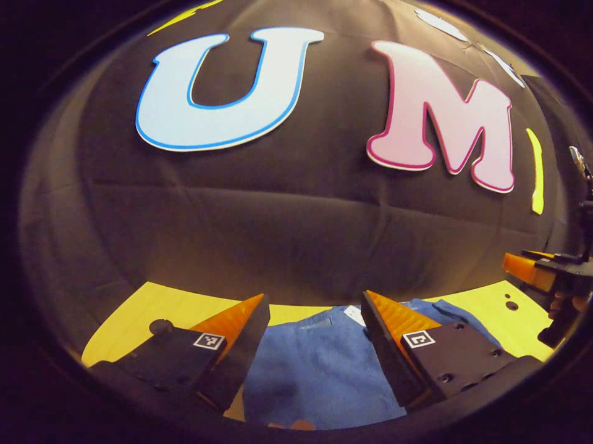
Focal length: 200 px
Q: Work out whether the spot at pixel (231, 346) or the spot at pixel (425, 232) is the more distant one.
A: the spot at pixel (425, 232)
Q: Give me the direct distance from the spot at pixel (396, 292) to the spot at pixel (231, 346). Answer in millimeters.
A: 430 millimeters
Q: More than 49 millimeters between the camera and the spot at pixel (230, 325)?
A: yes
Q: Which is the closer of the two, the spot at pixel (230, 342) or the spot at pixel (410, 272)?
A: the spot at pixel (230, 342)
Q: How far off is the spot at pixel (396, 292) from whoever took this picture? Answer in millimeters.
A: 388 millimeters
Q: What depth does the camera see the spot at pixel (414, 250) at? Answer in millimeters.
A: 340 millimeters
